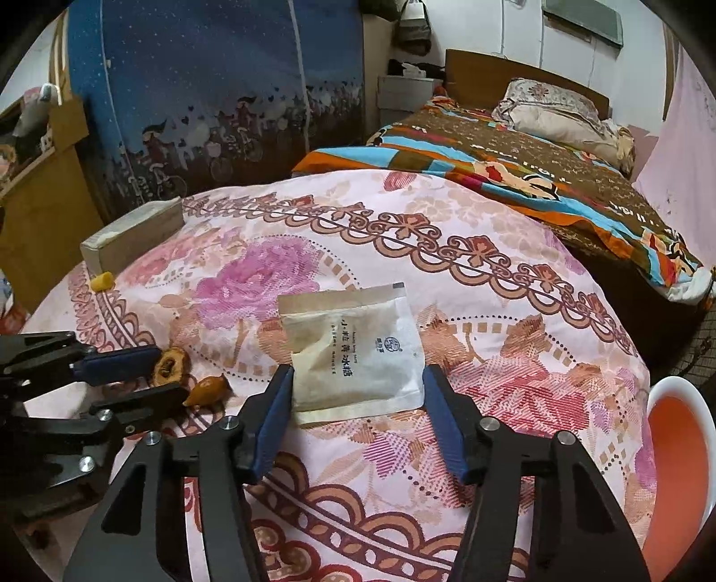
I want to know how far the spot at (223, 199) is from the camera. In m, please.

About 0.291 metres

Straight-line distance, the spot at (140, 357) to the spot at (314, 211)? In m, please.

About 0.154 metres

If I drew a straight line from the spot at (223, 199) to the spot at (335, 416), how long would it be? In m, please.

About 0.291 metres

what depth is the spot at (465, 112) at
In m, please.

About 1.441 metres

